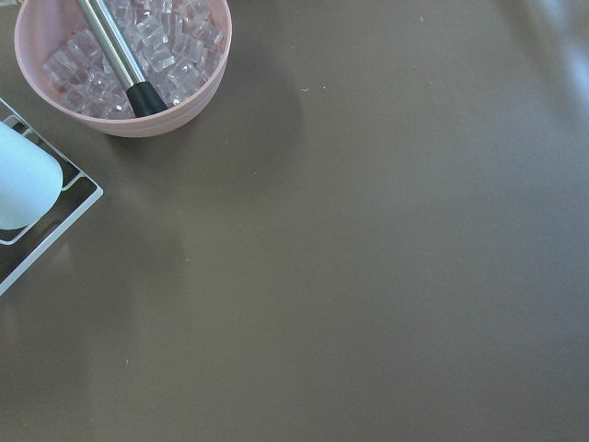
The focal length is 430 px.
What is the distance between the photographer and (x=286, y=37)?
20.85 inches

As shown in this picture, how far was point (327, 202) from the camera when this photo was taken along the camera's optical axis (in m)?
0.474

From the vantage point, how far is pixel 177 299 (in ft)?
1.417

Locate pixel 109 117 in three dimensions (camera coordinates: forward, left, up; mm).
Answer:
(442, 191, 110)

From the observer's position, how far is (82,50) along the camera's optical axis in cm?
44.4

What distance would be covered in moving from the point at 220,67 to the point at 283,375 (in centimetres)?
30.5

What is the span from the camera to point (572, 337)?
1.488 feet

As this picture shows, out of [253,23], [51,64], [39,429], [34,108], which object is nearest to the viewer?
[39,429]

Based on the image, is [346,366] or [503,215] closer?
[346,366]

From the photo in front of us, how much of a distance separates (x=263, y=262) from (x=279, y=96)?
0.200 metres

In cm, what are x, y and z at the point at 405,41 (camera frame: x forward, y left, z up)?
(54.2, -14.0, 23.0)

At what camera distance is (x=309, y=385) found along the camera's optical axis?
419 millimetres

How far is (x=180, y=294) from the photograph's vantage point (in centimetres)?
43.4

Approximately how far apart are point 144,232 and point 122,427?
0.187 metres

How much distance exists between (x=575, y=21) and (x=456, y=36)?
6.93 inches

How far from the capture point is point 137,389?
0.406m

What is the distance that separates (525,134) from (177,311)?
45.1 cm

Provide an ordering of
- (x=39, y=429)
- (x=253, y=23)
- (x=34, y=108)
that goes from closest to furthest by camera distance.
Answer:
(x=39, y=429) → (x=34, y=108) → (x=253, y=23)

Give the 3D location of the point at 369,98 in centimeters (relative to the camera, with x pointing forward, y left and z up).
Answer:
(51.5, -9.0, 15.1)

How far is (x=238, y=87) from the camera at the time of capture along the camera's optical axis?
0.505 m

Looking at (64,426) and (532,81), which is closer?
(64,426)

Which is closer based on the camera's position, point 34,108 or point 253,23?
point 34,108

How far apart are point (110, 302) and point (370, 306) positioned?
0.861 feet
